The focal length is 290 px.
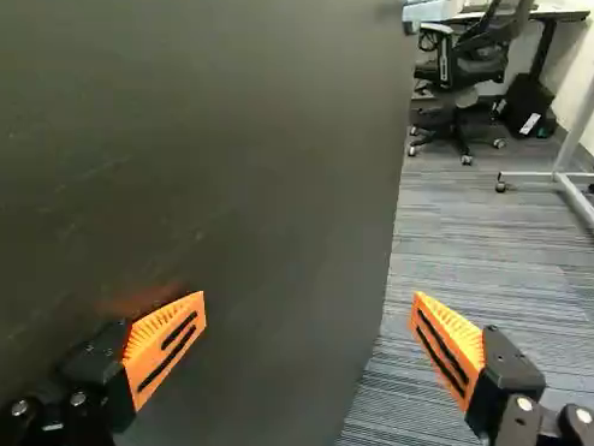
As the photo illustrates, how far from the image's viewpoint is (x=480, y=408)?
111 mm

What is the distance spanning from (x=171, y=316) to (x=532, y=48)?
321.0 centimetres

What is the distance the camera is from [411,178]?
6.278ft

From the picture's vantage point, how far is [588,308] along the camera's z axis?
3.483 feet

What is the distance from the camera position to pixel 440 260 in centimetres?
133.8

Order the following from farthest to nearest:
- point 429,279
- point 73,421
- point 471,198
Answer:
point 471,198, point 429,279, point 73,421

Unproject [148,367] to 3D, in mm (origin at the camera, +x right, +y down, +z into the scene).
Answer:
(-71, 68, 133)

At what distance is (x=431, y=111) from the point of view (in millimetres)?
2516

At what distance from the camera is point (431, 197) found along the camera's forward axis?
1.721 meters

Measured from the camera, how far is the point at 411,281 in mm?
1259

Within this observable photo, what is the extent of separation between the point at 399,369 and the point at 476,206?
1088mm

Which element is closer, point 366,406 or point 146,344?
point 146,344

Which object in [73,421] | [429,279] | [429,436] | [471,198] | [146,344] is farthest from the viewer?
[471,198]

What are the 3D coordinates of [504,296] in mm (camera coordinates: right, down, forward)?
(840, 298, 1148)

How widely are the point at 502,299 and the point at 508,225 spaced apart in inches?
19.89

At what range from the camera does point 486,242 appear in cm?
139.3

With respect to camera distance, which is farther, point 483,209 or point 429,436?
point 483,209

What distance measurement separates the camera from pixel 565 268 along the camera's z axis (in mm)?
1218

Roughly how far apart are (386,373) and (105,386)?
105.1 cm

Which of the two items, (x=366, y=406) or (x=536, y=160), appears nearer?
(x=366, y=406)

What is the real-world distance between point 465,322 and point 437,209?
1646mm

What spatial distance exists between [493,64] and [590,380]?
5.633ft

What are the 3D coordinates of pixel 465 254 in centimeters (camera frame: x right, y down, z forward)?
(79.5, 14.8, 134.8)
